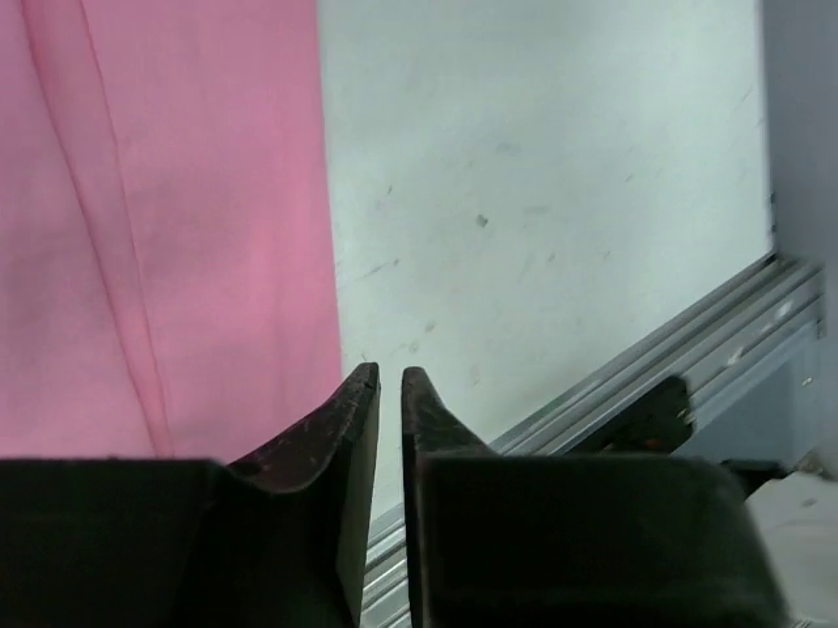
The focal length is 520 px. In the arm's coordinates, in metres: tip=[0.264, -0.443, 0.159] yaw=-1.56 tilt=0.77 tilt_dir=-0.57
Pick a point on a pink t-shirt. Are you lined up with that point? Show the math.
Pink t-shirt: at (157, 223)
Where the gripper would land if it went straight down: (276, 289)
Offset right in the picture ≈ -0.053 m
Offset up in the picture ≈ 0.037 m
Picture right, in the arm's axes = (cos(yaw), sin(yaw)) = (cos(-1.56), sin(-1.56)) = (0.011, -1.000)
Picture up, in the arm's axes = (-sin(yaw), cos(yaw)) = (1.000, 0.011)
Move = offset right × picture right + offset up × picture up = -0.053 × (0.011, -1.000) + 0.037 × (1.000, 0.011) = (0.036, 0.053) m
New position = tip + move = (0.264, -0.443) + (0.036, 0.053) = (0.300, -0.390) m
Distance to move = √(0.036² + 0.053²) = 0.064 m
Lined up (within 0.02 m)? 0.064 ≥ 0.02, so no
